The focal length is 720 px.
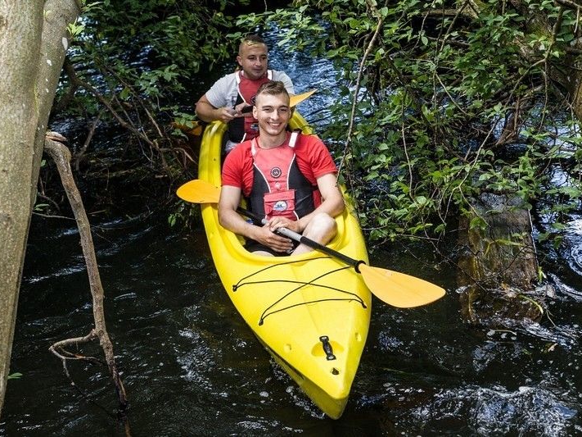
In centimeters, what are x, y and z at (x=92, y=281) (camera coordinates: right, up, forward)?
(-78, -25, 282)

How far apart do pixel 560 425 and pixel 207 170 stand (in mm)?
2989

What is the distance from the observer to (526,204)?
393 cm

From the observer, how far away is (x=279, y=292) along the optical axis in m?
3.71

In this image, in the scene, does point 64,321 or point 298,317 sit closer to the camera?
point 298,317

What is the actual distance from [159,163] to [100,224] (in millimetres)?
659

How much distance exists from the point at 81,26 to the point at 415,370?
237 centimetres

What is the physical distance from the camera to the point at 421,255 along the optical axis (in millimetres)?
4810

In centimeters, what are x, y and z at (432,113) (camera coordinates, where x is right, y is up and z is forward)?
(85, 63, 432)

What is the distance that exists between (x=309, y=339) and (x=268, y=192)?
132cm

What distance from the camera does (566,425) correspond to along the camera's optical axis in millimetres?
3185

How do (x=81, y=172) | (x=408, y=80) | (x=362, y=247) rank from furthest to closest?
1. (x=81, y=172)
2. (x=408, y=80)
3. (x=362, y=247)

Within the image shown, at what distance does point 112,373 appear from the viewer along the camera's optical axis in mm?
2986

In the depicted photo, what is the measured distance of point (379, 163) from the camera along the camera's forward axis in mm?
4385

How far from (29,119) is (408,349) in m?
2.36

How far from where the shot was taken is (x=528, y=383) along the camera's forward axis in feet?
11.5

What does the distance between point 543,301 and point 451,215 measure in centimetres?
116

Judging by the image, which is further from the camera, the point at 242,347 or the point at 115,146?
the point at 115,146

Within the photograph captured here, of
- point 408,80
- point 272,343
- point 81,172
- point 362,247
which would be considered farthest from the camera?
point 81,172

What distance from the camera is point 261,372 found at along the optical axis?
149 inches

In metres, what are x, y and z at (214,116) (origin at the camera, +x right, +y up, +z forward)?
(-0.59, 0.79, 5.55)

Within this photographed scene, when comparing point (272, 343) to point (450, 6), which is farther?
point (450, 6)

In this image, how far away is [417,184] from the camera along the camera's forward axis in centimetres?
452
